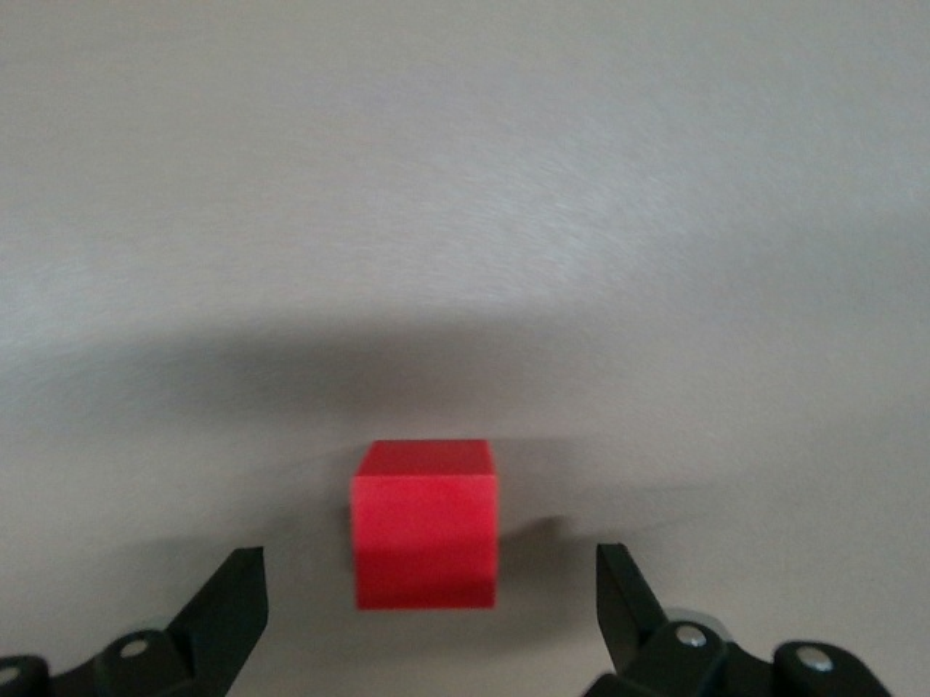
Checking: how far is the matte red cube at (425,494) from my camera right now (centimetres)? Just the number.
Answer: 13.6
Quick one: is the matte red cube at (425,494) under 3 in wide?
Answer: yes
